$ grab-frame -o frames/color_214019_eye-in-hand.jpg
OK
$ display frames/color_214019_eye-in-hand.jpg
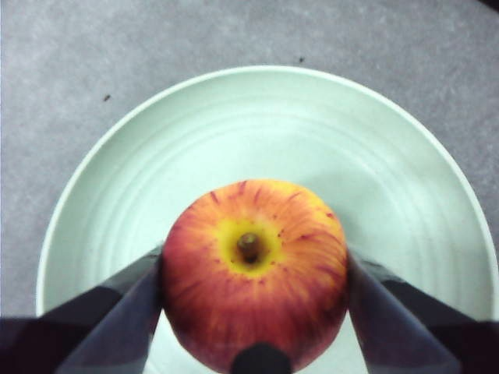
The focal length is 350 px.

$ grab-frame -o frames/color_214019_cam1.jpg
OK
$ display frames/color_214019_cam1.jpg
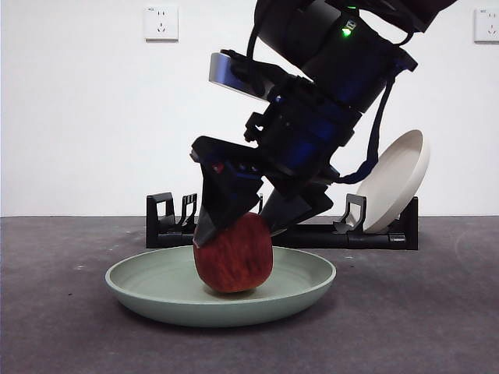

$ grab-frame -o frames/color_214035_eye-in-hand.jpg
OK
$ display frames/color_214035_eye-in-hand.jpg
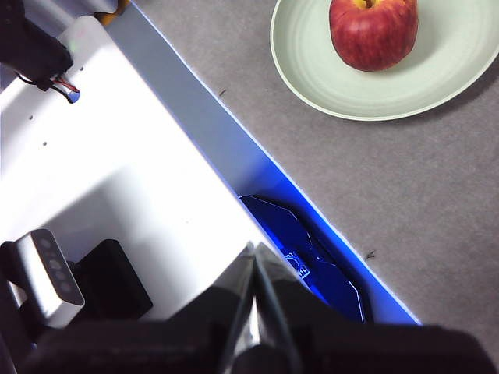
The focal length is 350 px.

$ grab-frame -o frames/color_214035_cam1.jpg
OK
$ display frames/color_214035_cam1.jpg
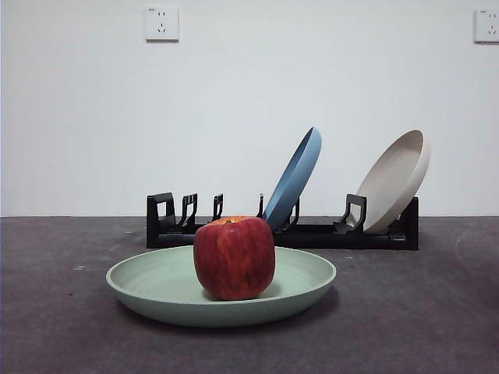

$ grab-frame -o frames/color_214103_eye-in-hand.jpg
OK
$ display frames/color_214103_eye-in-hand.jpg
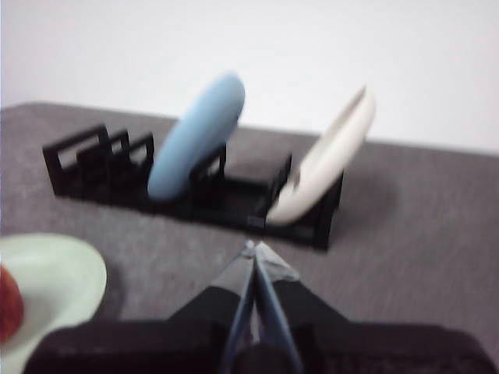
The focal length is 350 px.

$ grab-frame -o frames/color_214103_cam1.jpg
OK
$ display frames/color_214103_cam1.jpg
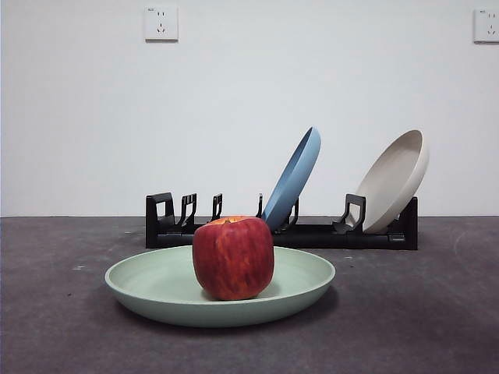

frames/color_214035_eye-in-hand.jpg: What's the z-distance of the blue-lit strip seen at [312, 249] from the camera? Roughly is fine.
93 cm

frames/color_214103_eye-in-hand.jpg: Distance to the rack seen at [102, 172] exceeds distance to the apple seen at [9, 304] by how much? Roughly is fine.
24 cm

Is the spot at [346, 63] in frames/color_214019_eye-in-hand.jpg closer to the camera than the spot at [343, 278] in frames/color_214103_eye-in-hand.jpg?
Yes

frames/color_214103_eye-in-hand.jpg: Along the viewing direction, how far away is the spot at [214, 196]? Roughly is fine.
51 cm

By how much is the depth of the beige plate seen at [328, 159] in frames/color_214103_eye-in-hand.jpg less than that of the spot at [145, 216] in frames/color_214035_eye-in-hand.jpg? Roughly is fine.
6 cm

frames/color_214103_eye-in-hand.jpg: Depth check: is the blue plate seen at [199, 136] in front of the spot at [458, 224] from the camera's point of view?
Yes

